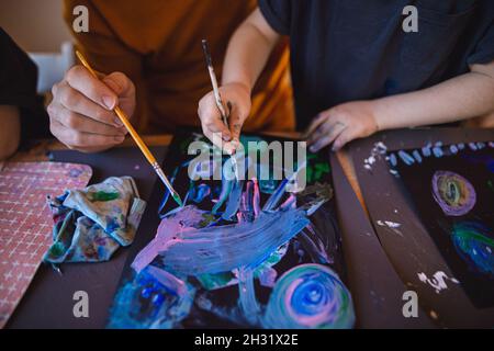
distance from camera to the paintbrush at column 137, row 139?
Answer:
474mm
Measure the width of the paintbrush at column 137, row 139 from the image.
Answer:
6mm
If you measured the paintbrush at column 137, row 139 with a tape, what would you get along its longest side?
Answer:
175mm
